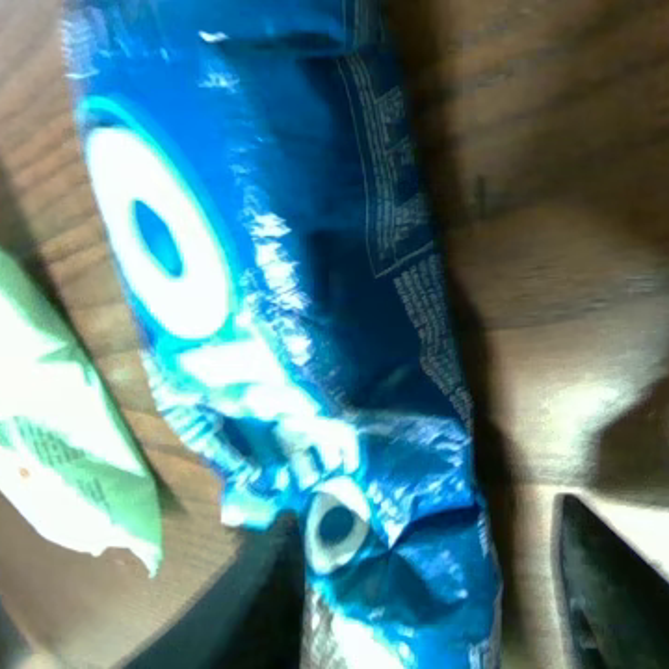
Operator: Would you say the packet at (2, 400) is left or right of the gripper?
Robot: left
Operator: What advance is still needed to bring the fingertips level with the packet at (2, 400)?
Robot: 92 mm
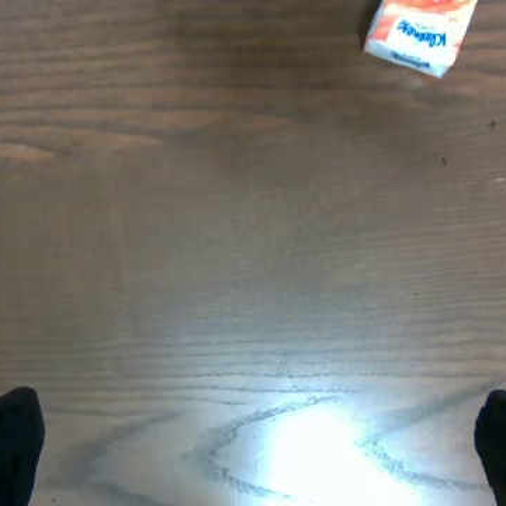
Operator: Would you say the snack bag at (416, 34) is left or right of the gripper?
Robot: right
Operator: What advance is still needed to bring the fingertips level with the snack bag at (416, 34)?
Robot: 225 mm
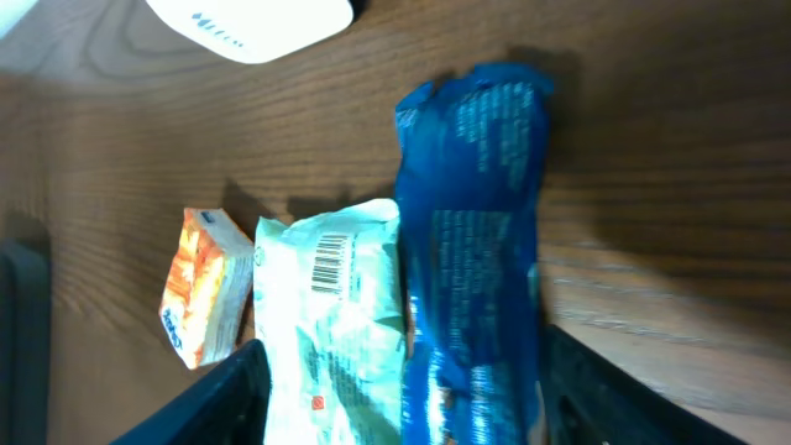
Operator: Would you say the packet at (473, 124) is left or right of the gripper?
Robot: right
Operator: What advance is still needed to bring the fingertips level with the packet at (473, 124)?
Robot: 40 mm
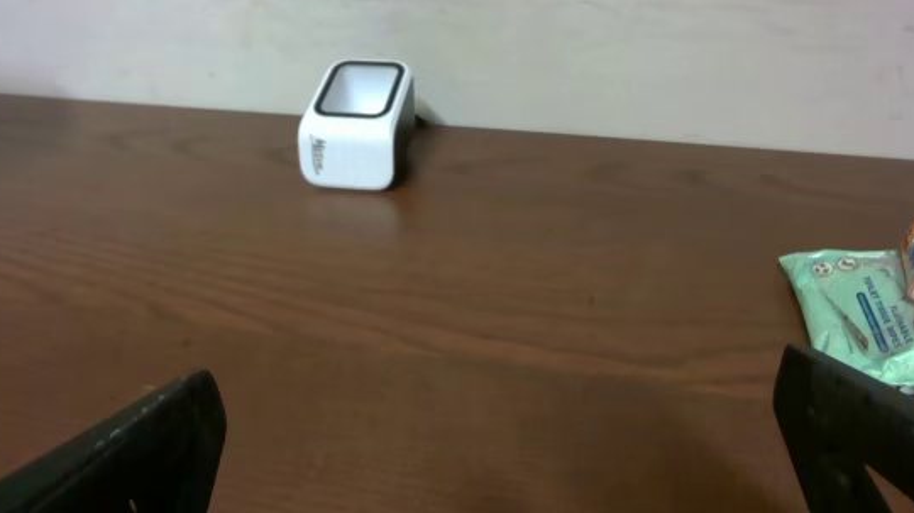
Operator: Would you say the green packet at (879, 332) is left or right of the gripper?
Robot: right
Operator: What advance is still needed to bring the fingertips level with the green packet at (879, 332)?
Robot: 182 mm
